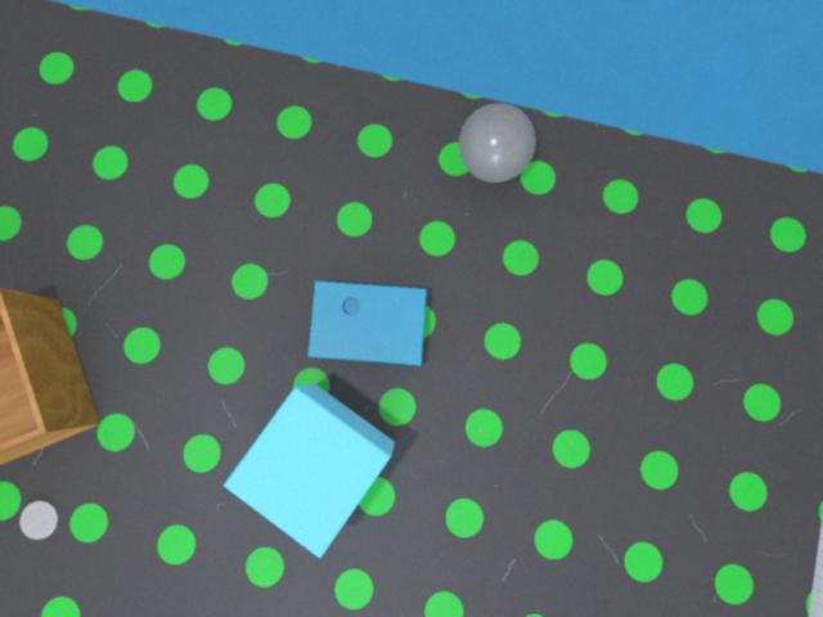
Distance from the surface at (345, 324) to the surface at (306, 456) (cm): 7.8 centimetres
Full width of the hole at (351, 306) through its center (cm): 1.0 centimetres
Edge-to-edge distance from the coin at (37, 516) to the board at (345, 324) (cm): 16.4 centimetres
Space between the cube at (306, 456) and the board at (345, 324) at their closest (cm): 1.5 centimetres
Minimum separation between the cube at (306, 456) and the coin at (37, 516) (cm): 11.2 centimetres
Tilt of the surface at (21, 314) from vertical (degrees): 0°
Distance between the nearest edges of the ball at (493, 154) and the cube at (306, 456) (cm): 14.9 centimetres
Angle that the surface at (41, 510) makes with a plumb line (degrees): 90°
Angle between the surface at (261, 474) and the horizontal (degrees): 0°
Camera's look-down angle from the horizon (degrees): 83°
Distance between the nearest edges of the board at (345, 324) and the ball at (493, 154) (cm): 7.0 centimetres
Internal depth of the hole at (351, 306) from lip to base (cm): 0.4 centimetres
